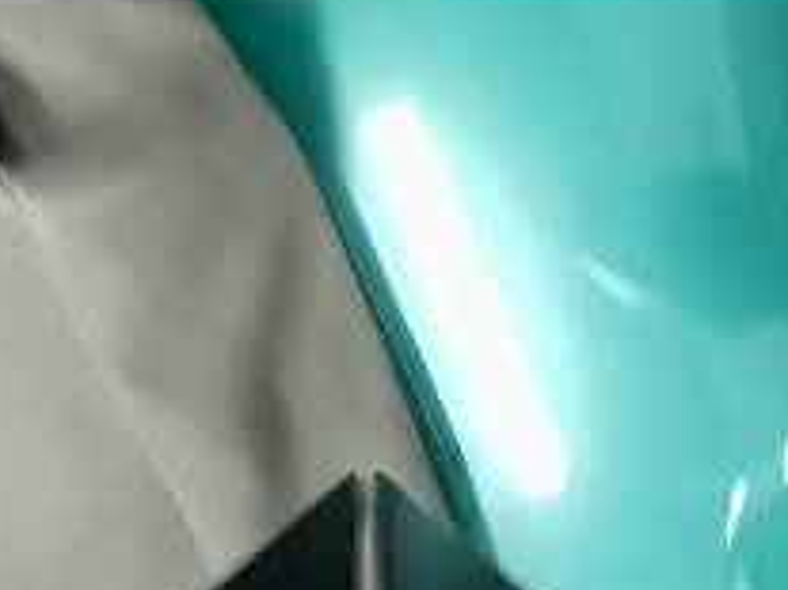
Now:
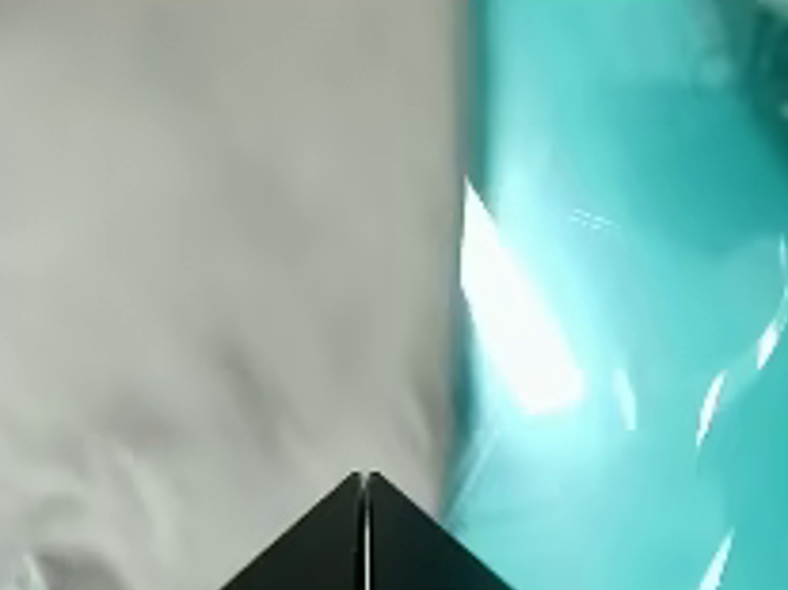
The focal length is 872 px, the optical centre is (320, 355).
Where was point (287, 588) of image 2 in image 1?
on the gripper
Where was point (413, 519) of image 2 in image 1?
on the gripper
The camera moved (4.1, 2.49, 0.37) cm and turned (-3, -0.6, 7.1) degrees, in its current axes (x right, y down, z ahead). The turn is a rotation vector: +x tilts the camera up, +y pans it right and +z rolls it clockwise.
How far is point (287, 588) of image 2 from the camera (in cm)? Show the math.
Match in image 1: it moves with the camera, so can't triangulate
Estimated depth ~ 11.6 cm
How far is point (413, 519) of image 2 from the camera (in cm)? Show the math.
Match in image 1: it moves with the camera, so can't triangulate
Estimated depth ~ 13.9 cm
